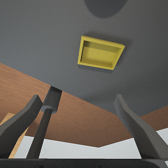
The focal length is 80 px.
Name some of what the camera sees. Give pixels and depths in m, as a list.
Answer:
- tray (99, 52): 0.256 m

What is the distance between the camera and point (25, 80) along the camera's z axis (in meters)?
1.425

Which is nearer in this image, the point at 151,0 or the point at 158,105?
the point at 151,0

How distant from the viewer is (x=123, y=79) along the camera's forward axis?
1.091 ft

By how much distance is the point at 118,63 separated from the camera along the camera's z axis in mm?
284

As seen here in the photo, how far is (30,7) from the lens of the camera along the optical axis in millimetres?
187

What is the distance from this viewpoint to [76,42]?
9.35 inches

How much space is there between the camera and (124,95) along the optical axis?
40.3cm

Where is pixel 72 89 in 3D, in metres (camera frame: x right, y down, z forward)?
(-0.054, 0.025, 0.365)

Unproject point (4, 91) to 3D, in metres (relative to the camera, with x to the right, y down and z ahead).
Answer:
(-1.613, 0.156, 1.593)

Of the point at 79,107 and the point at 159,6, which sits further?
the point at 79,107

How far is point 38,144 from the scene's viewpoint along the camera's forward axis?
295mm

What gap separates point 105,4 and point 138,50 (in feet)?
0.544

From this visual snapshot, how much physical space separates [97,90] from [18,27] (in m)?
0.343

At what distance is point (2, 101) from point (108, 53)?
2546mm

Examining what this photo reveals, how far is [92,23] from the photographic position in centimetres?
20.9

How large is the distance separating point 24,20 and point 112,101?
47.1 cm

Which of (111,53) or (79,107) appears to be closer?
(111,53)
